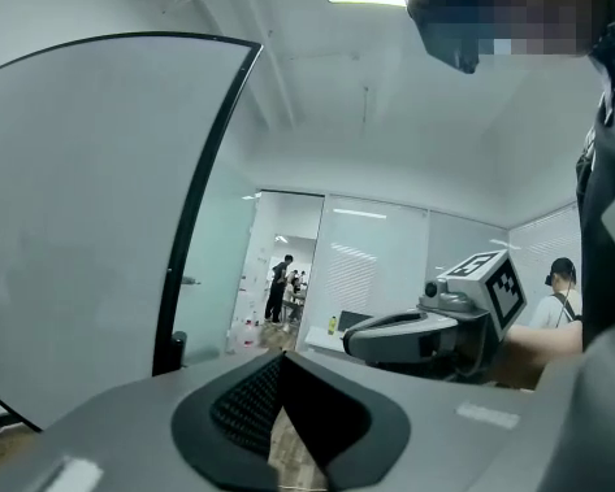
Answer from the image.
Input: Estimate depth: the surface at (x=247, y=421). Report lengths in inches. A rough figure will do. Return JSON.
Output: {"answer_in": 3}
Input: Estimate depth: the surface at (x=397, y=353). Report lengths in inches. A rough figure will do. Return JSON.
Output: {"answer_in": 6}
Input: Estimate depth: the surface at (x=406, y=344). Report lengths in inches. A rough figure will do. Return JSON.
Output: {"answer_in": 6}
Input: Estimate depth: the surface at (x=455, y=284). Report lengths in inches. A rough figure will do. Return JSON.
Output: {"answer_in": 7}
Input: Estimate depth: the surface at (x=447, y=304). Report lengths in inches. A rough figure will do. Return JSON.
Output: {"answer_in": 7}
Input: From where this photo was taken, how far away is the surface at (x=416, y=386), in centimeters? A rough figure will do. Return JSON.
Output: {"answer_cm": 7}
